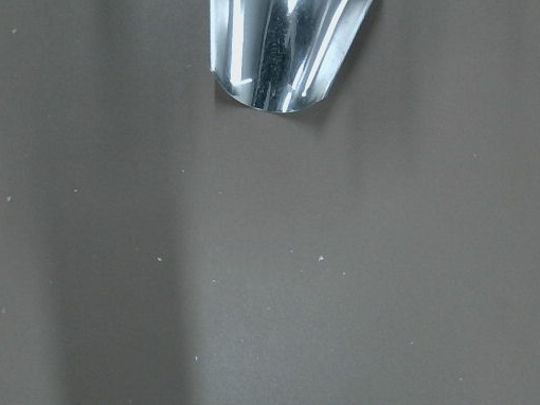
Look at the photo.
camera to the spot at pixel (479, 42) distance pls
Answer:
Approx. 30.4 centimeters
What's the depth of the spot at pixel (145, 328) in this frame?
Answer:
Approx. 31.3 centimeters
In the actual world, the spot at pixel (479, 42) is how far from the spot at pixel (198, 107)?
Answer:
Approx. 17.4 centimeters
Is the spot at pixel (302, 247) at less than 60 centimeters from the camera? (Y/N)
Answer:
Y
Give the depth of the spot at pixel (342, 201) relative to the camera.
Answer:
Approx. 31.0 centimeters
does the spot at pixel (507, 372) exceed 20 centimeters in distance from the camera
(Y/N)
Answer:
Y
